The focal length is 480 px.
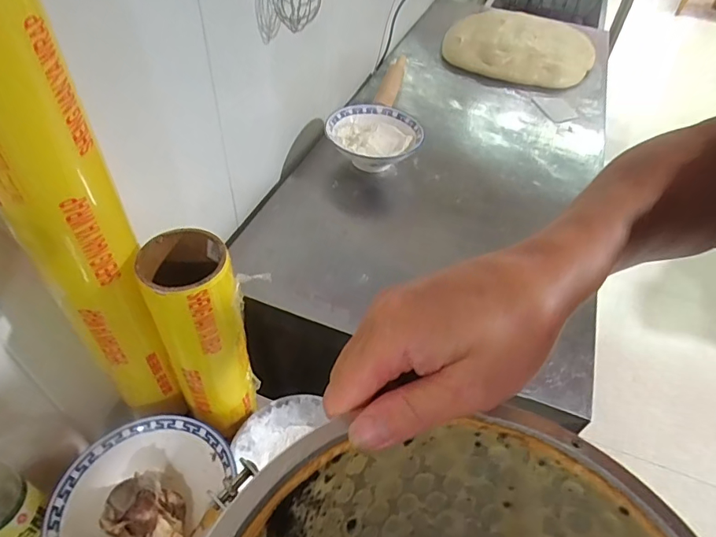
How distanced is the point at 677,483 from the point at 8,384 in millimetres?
1705

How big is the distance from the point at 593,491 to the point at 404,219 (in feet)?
2.37

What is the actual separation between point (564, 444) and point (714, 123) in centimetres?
25.0

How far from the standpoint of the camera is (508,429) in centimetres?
23.3

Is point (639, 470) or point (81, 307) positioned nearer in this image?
point (81, 307)

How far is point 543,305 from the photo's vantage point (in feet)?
0.71

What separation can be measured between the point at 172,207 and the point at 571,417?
2.253 ft

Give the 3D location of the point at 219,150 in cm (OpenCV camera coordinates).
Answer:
(-21.9, -18.6, 75.0)

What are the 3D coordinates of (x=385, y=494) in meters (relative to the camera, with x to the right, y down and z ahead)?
(0.014, 0.113, 0.237)

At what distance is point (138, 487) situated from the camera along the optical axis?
508mm

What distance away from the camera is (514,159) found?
101.8 centimetres

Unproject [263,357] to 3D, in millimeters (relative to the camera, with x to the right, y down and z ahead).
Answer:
(-211, 199, 1057)

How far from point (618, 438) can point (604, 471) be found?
1520 mm

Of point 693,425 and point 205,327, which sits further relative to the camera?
point 693,425

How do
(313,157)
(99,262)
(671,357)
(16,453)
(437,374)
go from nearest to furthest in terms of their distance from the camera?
(437,374) → (99,262) → (16,453) → (313,157) → (671,357)

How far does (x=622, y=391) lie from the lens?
161.8 centimetres

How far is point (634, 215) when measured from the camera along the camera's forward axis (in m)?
0.27

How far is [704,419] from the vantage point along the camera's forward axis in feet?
5.14

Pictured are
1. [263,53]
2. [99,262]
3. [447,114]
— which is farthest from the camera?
[447,114]

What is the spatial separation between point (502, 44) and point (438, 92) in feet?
0.86

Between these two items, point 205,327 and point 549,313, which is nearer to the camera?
point 549,313

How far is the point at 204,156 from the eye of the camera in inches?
29.72

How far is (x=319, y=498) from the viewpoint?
0.706ft
